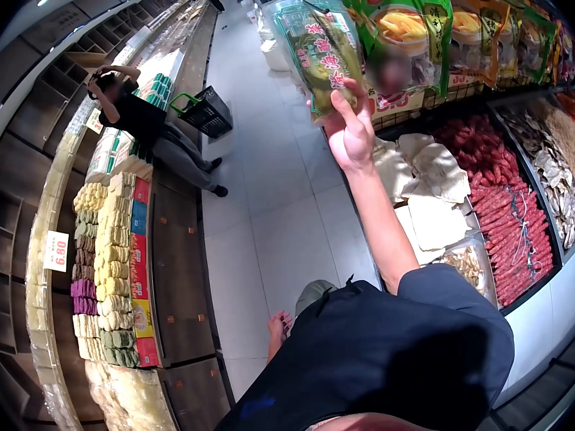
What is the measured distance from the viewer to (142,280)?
1322 millimetres

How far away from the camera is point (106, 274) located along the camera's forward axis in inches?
43.92

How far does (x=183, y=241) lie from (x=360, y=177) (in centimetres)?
178.8

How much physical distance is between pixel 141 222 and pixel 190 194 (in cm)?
69.9

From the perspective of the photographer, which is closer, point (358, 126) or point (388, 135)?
point (358, 126)

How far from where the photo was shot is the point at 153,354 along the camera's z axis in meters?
1.112

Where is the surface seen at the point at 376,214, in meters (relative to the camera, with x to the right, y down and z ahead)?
(0.152, -0.001, 0.355)

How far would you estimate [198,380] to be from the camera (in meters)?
1.366

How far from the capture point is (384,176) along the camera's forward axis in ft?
2.248

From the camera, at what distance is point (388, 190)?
677mm

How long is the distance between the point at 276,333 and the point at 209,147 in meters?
2.493

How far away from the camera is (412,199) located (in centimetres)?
62.6

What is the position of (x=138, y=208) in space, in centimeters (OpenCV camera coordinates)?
(-117.6, -5.6, 146.2)

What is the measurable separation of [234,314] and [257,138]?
1780 millimetres

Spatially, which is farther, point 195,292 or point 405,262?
point 195,292

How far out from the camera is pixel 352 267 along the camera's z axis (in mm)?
1543

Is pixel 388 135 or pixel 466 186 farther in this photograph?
pixel 388 135

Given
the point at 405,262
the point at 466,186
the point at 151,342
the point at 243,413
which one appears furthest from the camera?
the point at 151,342

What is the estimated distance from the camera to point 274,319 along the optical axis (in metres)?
0.740

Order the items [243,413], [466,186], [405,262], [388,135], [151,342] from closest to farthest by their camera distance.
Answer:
1. [243,413]
2. [405,262]
3. [466,186]
4. [388,135]
5. [151,342]

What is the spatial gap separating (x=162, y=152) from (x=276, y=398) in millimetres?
1994

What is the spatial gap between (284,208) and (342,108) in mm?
1587

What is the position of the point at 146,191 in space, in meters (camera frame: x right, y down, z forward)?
(-1.225, -0.209, 1.636)
